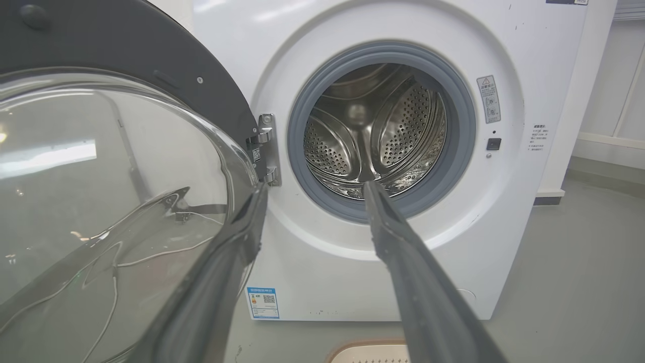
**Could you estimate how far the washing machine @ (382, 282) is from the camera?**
56.1 cm

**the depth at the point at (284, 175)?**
49.0 cm

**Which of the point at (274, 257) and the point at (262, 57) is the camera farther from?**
The point at (274, 257)

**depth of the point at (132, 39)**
23.5 cm

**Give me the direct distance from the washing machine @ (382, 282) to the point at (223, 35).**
57.2 cm

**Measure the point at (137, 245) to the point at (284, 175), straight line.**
27.5 cm

